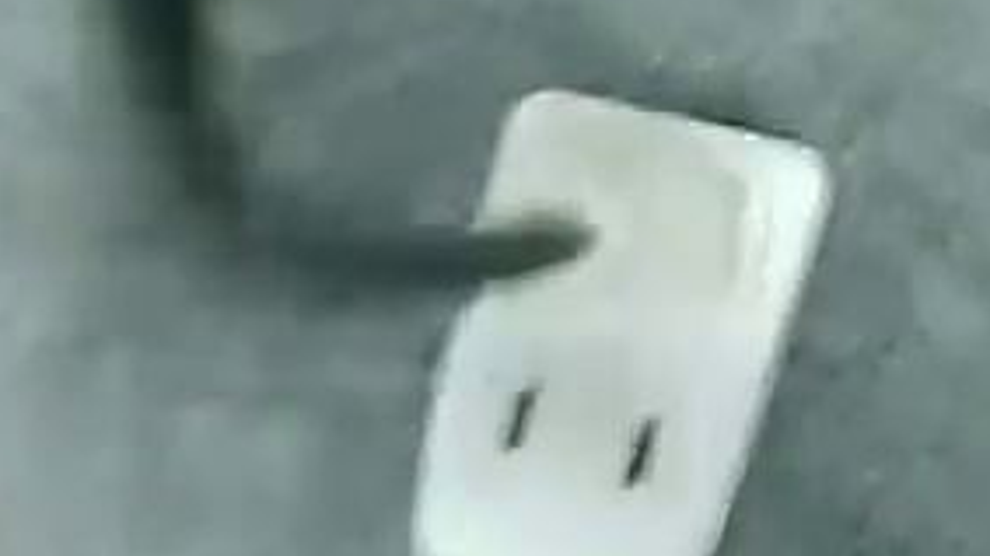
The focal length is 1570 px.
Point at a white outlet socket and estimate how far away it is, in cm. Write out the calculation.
Pixel: (617, 396)
Edges: (441, 350), (755, 432)
Span in pixels = sqrt((755 - 441)^2 + (432 - 350)^2) = 325 px
Physical span: about 3.1 cm
Depth = focal length * physical span / span in pixels = 1570 * 3.1 / 325 = 15.0 cm
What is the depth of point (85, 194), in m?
0.19
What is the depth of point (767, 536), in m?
0.17
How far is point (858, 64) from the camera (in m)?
0.16
